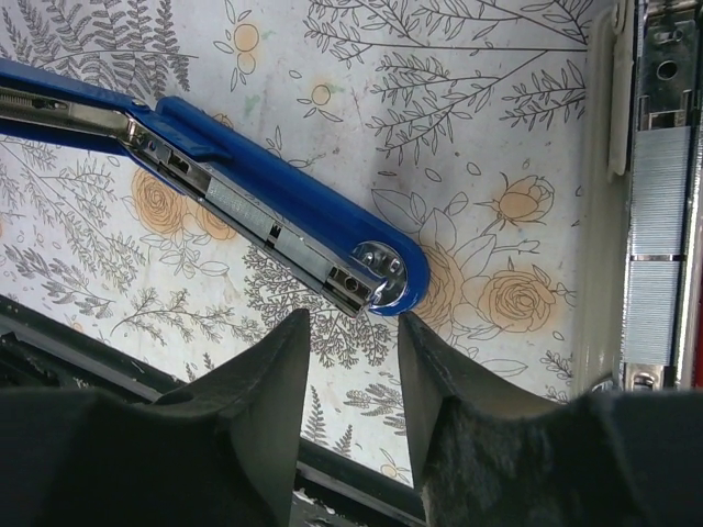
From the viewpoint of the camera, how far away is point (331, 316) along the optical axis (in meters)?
0.21

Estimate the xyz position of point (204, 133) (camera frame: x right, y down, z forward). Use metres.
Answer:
(-0.069, -0.062, 0.197)

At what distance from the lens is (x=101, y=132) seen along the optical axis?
177mm

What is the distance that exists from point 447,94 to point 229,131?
0.327 ft

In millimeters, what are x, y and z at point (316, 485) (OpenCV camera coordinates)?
(-23, 129, 253)

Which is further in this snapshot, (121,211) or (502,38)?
(121,211)

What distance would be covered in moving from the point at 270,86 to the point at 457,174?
89mm

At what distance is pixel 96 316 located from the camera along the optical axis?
0.29 metres

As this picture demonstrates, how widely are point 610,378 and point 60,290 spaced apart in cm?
33.0

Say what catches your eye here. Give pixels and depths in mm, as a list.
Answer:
- long blue stapler (286, 181): 187 mm
- silvery staple strips (658, 208): 116 mm

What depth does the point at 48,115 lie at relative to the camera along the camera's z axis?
161 millimetres

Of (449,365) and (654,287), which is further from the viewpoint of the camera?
(654,287)

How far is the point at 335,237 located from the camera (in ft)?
0.60

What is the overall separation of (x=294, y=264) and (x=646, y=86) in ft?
0.40

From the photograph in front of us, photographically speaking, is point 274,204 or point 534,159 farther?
point 274,204

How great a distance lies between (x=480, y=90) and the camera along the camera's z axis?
15.1 cm

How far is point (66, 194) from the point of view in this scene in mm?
263

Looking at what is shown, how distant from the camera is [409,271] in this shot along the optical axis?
0.17 meters
